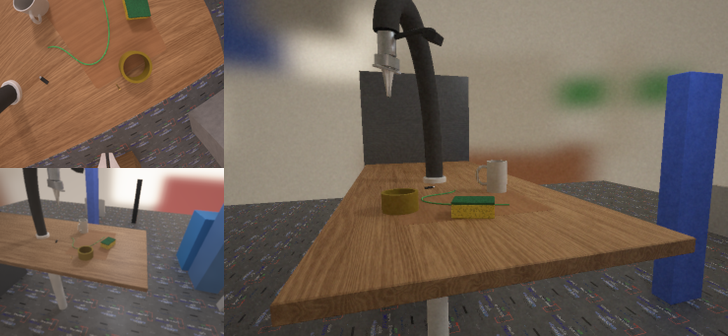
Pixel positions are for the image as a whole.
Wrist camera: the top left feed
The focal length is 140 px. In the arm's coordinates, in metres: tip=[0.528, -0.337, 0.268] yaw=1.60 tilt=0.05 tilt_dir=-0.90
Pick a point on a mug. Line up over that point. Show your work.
Mug: pixel (26, 1)
Where the gripper would land: (103, 87)
Offset right in the picture: about -0.217 m
Offset up in the picture: about 0.293 m
Picture right, in the arm's axes = (cos(yaw), sin(yaw)) = (cos(1.60), sin(1.60)) = (-0.029, 1.000)
Picture up, in the arm's axes = (-sin(yaw), cos(yaw)) = (-1.000, -0.029)
Move = offset right * picture right + offset up * picture up = -0.217 * (-0.029, 1.000) + 0.293 * (-1.000, -0.029) = (-0.287, -0.225) m
Target = tip + move = (0.528, -0.337) + (-0.287, -0.225) = (0.241, -0.562) m
Length of the move = sqrt((-0.287)^2 + (-0.225)^2) = 0.365 m
Lined up to begin with (within 0.02 m)? 0.365 >= 0.02, so no
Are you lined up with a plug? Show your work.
Plug: pixel (44, 80)
Where the gripper would land: (103, 87)
Offset right in the picture: about -0.191 m
Offset up in the picture: about 0.036 m
Picture right, in the arm's axes = (cos(yaw), sin(yaw)) = (cos(1.60), sin(1.60)) = (-0.029, 1.000)
Picture up, in the arm's axes = (-sin(yaw), cos(yaw)) = (-1.000, -0.029)
Move = offset right * picture right + offset up * picture up = -0.191 * (-0.029, 1.000) + 0.036 * (-1.000, -0.029) = (-0.030, -0.192) m
Target = tip + move = (0.528, -0.337) + (-0.030, -0.192) = (0.498, -0.529) m
Length of the move = sqrt((-0.030)^2 + (-0.192)^2) = 0.194 m
Lined up (within 0.02 m)? 0.194 >= 0.02, so no
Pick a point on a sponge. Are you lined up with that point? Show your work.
Sponge: pixel (135, 4)
Where the gripper would land: (103, 87)
Offset right in the picture: about 0.092 m
Offset up in the picture: about 0.251 m
Picture right, in the arm's axes = (cos(yaw), sin(yaw)) = (cos(1.60), sin(1.60)) = (-0.029, 1.000)
Picture up, in the arm's axes = (-sin(yaw), cos(yaw)) = (-1.000, -0.029)
Move = offset right * picture right + offset up * picture up = 0.092 * (-0.029, 1.000) + 0.251 * (-1.000, -0.029) = (-0.254, 0.085) m
Target = tip + move = (0.528, -0.337) + (-0.254, 0.085) = (0.274, -0.252) m
Length of the move = sqrt((-0.254)^2 + 0.085^2) = 0.268 m
Lined up (within 0.02 m)? 0.268 >= 0.02, so no
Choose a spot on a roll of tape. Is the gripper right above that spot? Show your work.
Roll of tape: pixel (144, 73)
Where the gripper would land: (103, 87)
Offset right in the picture: about 0.122 m
Offset up in the picture: about 0.049 m
Picture right, in the arm's axes = (cos(yaw), sin(yaw)) = (cos(1.60), sin(1.60)) = (-0.029, 1.000)
Picture up, in the arm's axes = (-sin(yaw), cos(yaw)) = (-1.000, -0.029)
Move = offset right * picture right + offset up * picture up = 0.122 * (-0.029, 1.000) + 0.049 * (-1.000, -0.029) = (-0.053, 0.121) m
Target = tip + move = (0.528, -0.337) + (-0.053, 0.121) = (0.475, -0.216) m
Length of the move = sqrt((-0.053)^2 + 0.121^2) = 0.132 m
Lined up (within 0.02 m)? 0.132 >= 0.02, so no
